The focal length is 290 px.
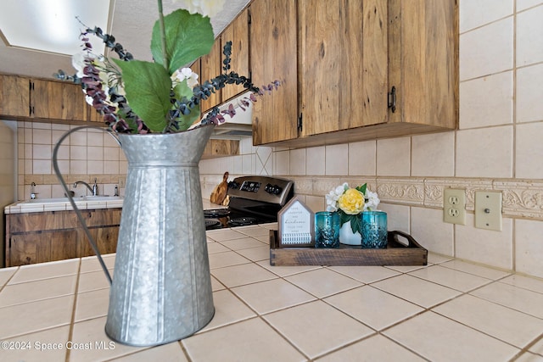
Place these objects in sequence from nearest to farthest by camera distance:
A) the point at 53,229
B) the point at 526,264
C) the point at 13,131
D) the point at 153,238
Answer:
1. the point at 153,238
2. the point at 526,264
3. the point at 53,229
4. the point at 13,131

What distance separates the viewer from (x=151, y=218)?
45 cm

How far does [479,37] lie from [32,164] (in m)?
3.97

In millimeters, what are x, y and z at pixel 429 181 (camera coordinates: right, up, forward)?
(532, 0, 977)

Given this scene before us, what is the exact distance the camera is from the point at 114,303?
18.3 inches

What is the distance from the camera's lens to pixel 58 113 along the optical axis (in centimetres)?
285

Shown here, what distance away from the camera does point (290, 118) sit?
47.3 inches

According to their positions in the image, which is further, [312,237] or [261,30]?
[261,30]

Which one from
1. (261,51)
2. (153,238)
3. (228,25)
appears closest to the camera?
(153,238)

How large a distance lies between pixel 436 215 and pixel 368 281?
42 centimetres

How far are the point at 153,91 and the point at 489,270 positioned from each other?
3.15ft

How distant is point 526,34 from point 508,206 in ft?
1.50

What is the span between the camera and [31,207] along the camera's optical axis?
2.45 metres

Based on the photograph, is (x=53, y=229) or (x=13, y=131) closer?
(x=53, y=229)

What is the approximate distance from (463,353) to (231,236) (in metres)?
0.90

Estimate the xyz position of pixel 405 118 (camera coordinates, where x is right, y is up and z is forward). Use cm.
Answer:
(35, 17, 76)

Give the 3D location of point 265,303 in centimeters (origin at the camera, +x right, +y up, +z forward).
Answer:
(-1, -25, 60)

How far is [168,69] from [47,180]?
362 centimetres

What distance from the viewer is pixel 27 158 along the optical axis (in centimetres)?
314

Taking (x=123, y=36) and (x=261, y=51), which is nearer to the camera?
(x=261, y=51)

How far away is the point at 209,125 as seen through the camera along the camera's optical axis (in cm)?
49

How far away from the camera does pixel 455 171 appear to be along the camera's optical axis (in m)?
0.91

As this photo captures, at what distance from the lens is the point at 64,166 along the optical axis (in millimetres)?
3303
